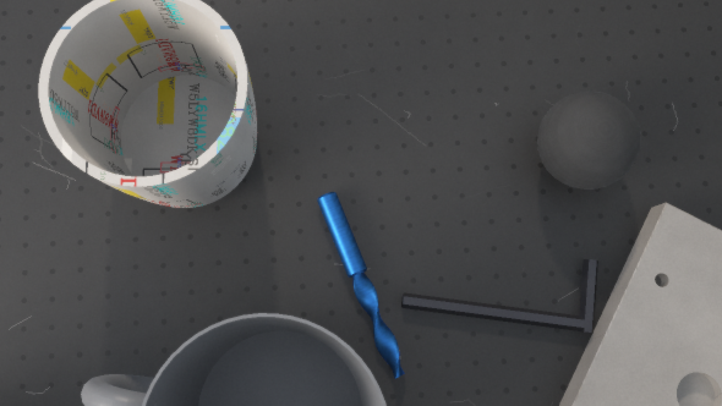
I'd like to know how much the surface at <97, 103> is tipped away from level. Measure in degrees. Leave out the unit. 86
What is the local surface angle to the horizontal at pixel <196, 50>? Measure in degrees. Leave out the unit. 86
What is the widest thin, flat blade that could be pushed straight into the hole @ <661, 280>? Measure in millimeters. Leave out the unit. 6
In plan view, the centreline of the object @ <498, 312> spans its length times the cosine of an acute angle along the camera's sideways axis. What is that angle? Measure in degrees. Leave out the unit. 7
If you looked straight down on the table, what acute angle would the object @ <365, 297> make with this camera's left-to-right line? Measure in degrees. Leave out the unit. 68
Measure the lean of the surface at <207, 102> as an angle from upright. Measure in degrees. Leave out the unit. 90
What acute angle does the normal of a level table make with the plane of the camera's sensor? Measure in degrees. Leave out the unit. 81
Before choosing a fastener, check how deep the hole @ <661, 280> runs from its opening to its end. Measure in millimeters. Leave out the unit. 7
